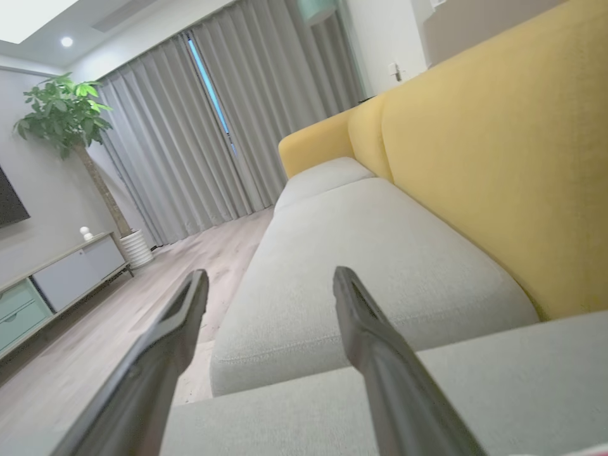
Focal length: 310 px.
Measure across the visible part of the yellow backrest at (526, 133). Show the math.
Physical span ≈ 39.3 cm
Opposite edges: (526, 22), (526, 292)
Span in the image = 292 − 22 = 270 px
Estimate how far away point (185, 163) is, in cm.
365.2
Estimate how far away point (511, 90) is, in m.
0.410
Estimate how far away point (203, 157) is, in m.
3.596
